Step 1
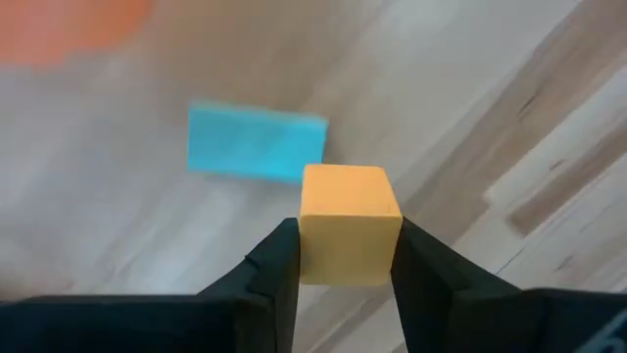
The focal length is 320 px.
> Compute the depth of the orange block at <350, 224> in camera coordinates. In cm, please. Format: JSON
{"value_cm": 9.0}
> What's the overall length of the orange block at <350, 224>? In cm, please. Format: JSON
{"value_cm": 4.1}
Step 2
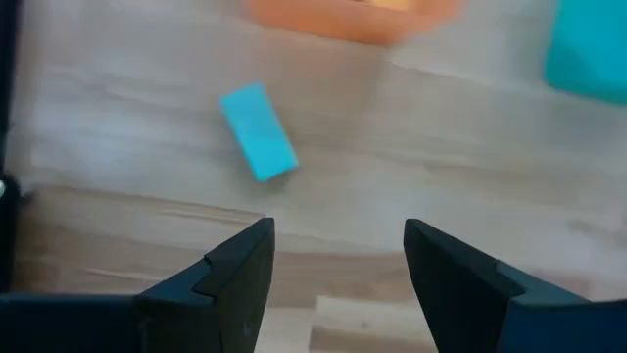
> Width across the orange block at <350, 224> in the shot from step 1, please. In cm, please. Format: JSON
{"value_cm": 2.9}
